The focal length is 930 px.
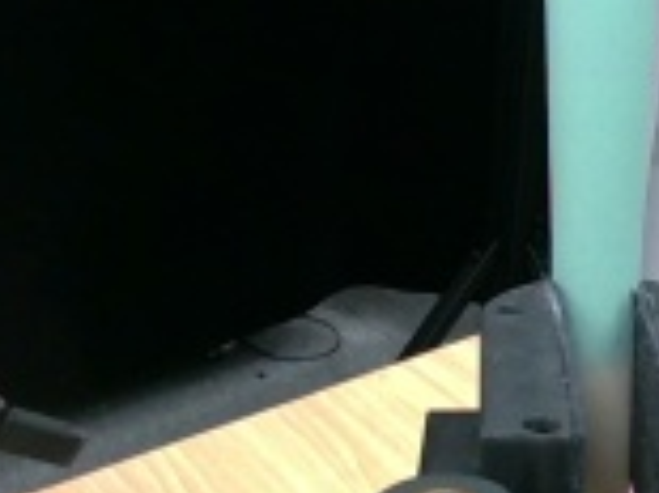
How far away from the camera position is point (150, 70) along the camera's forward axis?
151.7cm

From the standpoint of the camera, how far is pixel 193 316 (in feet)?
5.62

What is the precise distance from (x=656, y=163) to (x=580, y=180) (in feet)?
5.87

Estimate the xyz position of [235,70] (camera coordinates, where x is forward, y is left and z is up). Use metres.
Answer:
(1.589, 0.143, 0.286)

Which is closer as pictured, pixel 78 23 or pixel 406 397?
pixel 406 397

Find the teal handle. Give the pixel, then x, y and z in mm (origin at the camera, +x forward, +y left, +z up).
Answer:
(605, 48), at (82, -25, 18)

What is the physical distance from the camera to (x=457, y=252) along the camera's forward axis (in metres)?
2.01

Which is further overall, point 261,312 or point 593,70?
point 261,312

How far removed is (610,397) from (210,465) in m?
0.57

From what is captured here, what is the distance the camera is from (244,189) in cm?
168.0

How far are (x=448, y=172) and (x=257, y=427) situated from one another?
51.04 inches

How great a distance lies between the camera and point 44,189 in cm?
149.8

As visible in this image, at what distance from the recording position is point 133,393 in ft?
5.70

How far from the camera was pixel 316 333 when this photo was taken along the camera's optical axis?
75.02 inches

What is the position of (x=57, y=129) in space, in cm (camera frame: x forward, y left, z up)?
(147.6, 38.7, 16.9)

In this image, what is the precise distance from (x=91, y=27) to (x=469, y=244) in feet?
2.99

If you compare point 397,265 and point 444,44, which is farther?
point 397,265

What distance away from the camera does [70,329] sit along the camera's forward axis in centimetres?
159.8
